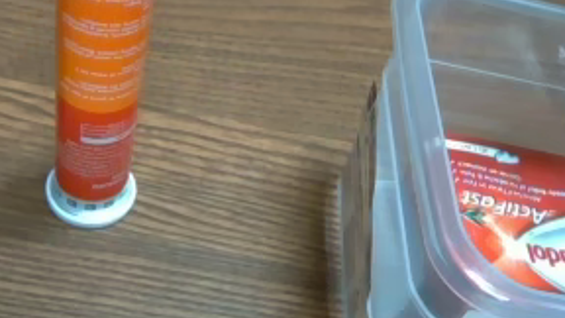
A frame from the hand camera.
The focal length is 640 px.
range to point 30,201	9.5 inches
range to point 238,53	12.9 inches
point 314,289 z-depth	9.9 inches
point 232,273 z-depth	9.7 inches
lens-to-point 414,252 distance	6.6 inches
camera proximity point 112,315 vs point 285,158	point 112,315
